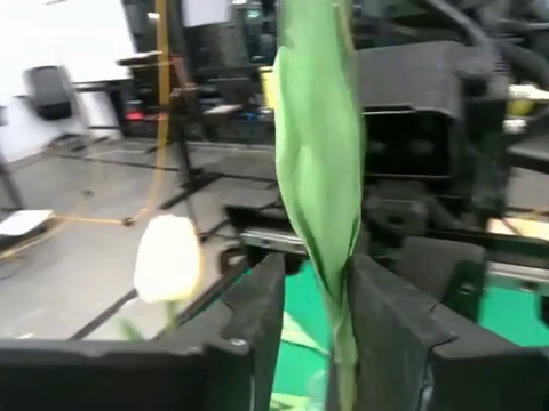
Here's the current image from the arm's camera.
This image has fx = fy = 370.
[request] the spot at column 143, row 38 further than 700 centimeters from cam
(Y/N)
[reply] N.
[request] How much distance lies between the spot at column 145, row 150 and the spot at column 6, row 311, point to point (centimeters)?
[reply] 257 centimeters.
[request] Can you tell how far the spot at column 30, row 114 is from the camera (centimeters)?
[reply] 442 centimeters.
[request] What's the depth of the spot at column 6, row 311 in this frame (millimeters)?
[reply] 2041 millimeters.
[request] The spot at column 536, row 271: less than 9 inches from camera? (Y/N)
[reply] Y.
